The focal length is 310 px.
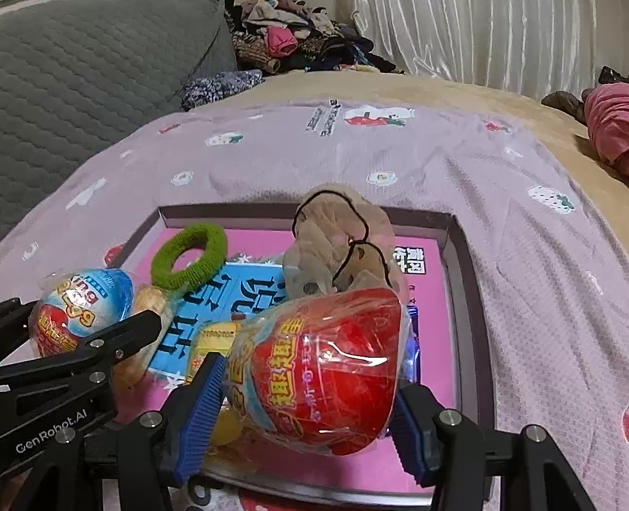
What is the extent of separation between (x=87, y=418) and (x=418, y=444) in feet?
0.37

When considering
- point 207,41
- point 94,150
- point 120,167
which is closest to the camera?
point 120,167

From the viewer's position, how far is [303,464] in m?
0.14

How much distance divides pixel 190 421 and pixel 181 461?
1.4 cm

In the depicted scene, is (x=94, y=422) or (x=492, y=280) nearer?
(x=94, y=422)

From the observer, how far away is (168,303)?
8.47 inches

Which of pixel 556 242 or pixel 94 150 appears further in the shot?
pixel 94 150

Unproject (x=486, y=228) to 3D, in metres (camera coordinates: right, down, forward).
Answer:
(0.173, -0.030, 0.276)

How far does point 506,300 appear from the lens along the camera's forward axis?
212mm

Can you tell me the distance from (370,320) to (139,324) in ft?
0.40

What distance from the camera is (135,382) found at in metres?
0.18

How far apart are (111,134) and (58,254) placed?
1.909 ft

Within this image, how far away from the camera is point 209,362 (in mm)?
105

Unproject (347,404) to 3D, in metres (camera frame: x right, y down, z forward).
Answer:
(0.009, 0.040, 0.076)

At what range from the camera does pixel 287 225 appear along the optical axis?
29.6cm

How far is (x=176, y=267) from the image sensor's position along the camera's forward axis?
0.900ft

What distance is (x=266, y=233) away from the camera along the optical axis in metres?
0.30

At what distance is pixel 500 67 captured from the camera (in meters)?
1.74

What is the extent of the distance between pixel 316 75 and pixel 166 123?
31.14 inches

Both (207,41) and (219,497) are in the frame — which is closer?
(219,497)

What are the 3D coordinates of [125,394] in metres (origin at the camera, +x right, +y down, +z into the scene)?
(-0.137, 0.098, 0.176)

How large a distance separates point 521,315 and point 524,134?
52.8 cm

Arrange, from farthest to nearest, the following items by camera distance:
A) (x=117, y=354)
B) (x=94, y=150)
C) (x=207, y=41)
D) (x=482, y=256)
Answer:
(x=207, y=41) → (x=94, y=150) → (x=482, y=256) → (x=117, y=354)
